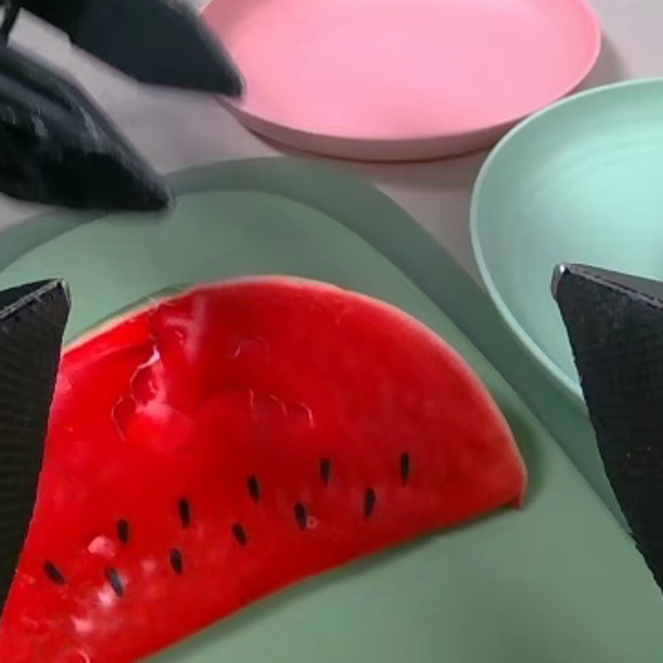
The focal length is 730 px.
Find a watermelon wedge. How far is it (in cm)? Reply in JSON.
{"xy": [260, 431], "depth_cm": 16.9}
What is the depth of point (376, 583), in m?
0.18
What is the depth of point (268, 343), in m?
0.17
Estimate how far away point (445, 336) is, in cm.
22.6
